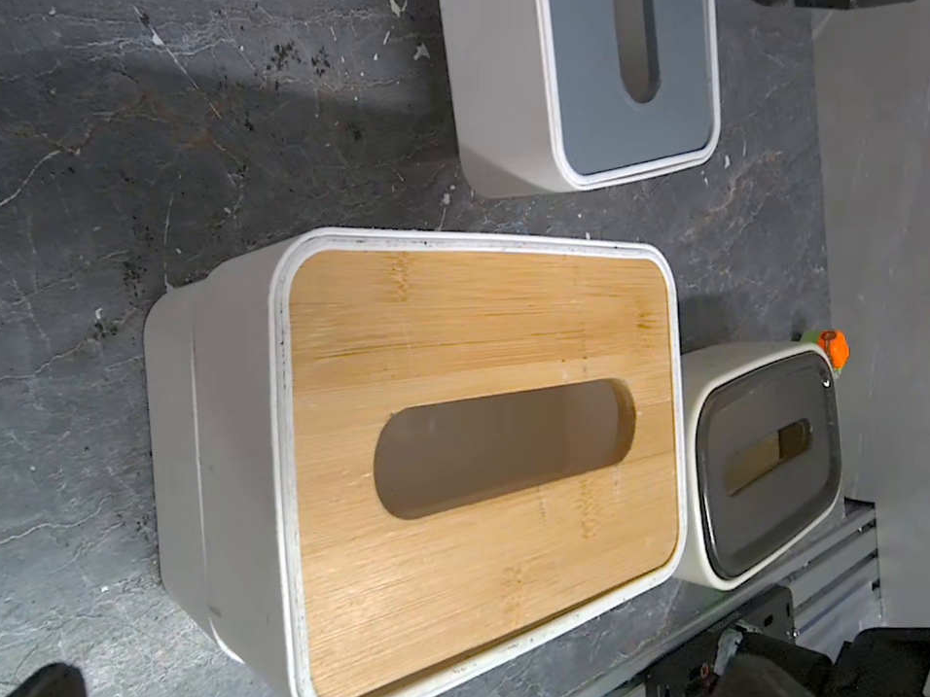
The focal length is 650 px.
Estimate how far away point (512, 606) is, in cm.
20.5
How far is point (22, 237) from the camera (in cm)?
23.0
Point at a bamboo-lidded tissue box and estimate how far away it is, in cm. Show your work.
Location: (416, 398)
Edges: (405, 233), (430, 696)
Size in pixels = sqrt((430 - 405)^2 + (696 - 233)^2) = 464 px
Physical size ≈ 12.1 cm
Depth = focal length * physical size / size in pixels = 650 * 12.1 / 464 = 17.0 cm
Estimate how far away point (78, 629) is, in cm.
23.6
